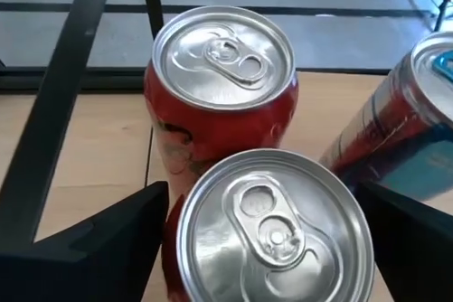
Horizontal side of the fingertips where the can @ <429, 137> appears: right
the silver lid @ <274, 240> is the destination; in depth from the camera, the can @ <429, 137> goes closer
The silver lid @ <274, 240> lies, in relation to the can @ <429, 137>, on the left side of it in the image.
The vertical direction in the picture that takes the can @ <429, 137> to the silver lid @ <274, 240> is down.
